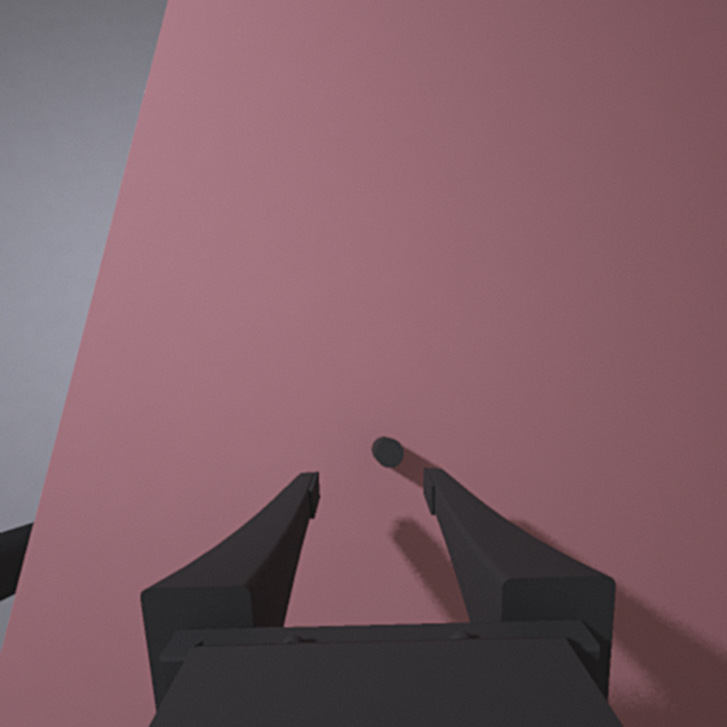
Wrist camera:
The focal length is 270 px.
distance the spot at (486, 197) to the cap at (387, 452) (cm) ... 22.3
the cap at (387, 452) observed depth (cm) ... 15.8
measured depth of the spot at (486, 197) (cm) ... 23.1
